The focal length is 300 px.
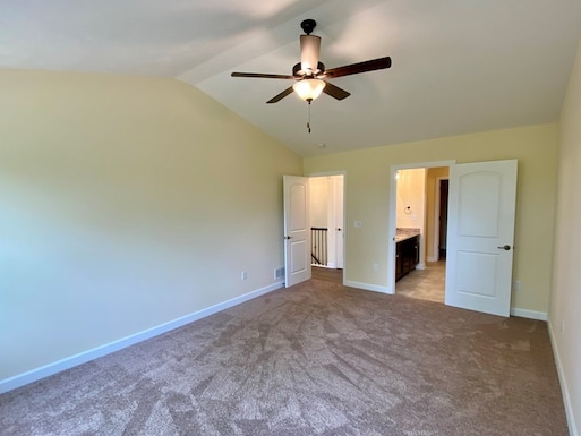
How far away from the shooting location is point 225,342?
10.7 feet

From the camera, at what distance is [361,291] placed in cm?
520

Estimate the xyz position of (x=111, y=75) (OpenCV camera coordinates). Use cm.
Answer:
(-184, -146, 303)

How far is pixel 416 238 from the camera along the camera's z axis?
6.76 metres

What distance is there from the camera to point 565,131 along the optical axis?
3.16m

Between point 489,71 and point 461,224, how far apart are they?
6.71 feet

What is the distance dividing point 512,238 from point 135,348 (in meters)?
4.77

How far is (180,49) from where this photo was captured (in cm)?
271

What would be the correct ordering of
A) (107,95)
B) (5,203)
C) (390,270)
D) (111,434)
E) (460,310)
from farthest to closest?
(390,270) → (460,310) → (107,95) → (5,203) → (111,434)

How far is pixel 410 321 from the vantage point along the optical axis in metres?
3.88

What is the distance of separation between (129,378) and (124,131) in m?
2.48

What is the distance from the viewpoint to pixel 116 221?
3112 millimetres

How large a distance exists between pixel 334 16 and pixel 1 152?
294cm

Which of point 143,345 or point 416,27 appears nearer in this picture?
point 416,27

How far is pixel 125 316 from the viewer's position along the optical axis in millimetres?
3195

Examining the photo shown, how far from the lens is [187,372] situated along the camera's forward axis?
2700 millimetres

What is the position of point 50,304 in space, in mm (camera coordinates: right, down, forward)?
(-2256, 812, 2653)

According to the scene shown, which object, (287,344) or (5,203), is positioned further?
(287,344)

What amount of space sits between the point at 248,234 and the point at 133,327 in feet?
6.85

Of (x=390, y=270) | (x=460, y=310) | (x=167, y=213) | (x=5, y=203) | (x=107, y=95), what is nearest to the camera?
(x=5, y=203)

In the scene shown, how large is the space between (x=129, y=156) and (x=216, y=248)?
165 cm

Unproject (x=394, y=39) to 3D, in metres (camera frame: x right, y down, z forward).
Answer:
(0.89, -1.53, 2.68)
